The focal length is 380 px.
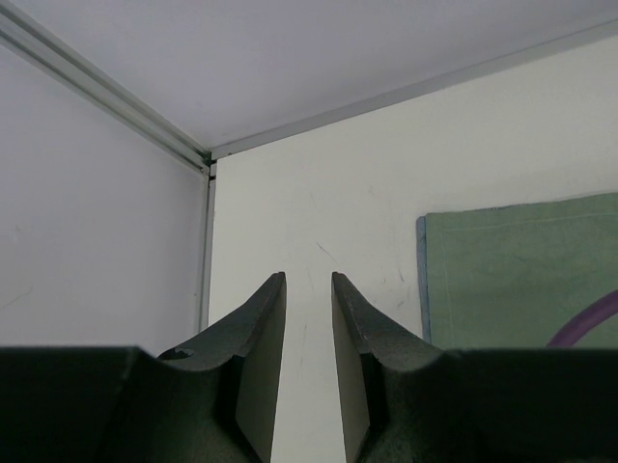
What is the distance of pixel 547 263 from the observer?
1.155 feet

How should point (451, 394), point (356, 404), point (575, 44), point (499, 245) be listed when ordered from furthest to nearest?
point (575, 44)
point (499, 245)
point (356, 404)
point (451, 394)

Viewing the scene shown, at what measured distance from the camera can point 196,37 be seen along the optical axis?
0.424 meters

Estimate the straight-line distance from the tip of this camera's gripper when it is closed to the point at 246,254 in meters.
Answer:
0.376

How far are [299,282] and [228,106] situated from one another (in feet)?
0.890

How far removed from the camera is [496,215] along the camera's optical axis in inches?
15.16

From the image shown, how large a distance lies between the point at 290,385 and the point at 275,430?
0.051 m

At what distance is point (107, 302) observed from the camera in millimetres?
450

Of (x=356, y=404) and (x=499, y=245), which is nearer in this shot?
(x=356, y=404)

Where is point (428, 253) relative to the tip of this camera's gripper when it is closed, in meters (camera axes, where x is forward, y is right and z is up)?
(0.254, 0.126, 0.000)

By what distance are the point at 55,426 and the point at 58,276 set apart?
0.450 meters

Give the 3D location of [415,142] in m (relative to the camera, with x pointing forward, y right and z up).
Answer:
(0.458, 0.127, 0.115)

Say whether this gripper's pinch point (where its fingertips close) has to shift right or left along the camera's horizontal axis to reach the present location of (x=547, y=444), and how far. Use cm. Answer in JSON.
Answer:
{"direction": "right", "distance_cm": 2.0}

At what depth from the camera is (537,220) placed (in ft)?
1.202

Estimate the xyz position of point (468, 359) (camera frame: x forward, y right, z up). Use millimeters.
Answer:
(33, 14, -11)

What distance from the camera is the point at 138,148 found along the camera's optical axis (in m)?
0.531

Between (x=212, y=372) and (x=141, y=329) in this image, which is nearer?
(x=212, y=372)

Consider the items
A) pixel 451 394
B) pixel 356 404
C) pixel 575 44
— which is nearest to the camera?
pixel 451 394

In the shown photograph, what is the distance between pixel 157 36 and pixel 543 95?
431 millimetres

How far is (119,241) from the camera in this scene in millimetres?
479

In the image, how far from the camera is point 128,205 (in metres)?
0.503

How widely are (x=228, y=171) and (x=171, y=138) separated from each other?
3.86 inches

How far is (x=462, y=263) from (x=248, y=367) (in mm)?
355

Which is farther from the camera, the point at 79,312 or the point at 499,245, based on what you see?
the point at 79,312

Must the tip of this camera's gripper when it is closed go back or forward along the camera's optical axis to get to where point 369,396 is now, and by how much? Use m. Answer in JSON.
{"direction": "back", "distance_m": 0.092}

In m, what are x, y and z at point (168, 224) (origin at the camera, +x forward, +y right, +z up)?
(0.561, -0.211, 0.020)

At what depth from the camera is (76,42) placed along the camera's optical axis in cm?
42.6
